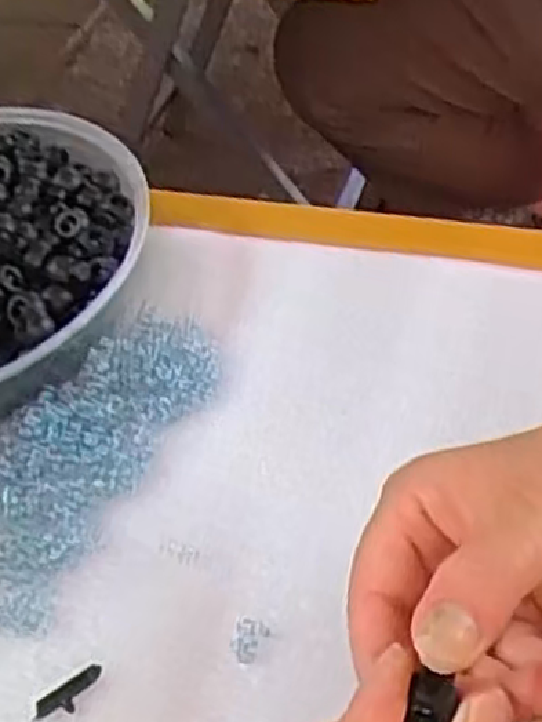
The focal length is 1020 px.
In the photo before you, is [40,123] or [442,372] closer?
[442,372]

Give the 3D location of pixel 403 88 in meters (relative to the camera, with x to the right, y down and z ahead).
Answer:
(0.114, -0.233, 0.867)

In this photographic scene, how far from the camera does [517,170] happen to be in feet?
3.170

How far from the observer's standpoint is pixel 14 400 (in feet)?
1.550

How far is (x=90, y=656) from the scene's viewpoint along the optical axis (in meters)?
0.393

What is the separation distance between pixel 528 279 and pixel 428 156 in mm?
469

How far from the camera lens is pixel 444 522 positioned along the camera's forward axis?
32.5 centimetres

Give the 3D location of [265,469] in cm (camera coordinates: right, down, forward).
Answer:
(-0.2, 4.6, 44.0)

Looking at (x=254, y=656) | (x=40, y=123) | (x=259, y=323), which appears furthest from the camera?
(x=40, y=123)

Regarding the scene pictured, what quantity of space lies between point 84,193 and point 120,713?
265 mm

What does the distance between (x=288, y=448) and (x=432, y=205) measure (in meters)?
0.625

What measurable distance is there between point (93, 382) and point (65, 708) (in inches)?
5.94

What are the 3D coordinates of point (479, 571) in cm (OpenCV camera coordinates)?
(6.0, 6.1, 29.1)

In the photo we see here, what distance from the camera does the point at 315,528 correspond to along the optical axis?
0.418 metres

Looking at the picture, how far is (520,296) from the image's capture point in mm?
485

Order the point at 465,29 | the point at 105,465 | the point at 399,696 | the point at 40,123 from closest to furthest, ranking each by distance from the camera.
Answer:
1. the point at 399,696
2. the point at 105,465
3. the point at 40,123
4. the point at 465,29

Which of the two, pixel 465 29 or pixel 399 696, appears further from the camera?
pixel 465 29

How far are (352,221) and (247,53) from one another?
1073 mm

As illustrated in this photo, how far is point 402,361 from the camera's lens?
1.544ft

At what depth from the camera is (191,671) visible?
384 mm

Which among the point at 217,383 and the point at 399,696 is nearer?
the point at 399,696

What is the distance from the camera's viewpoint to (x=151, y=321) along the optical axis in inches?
19.64

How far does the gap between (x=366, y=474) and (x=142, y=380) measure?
112mm
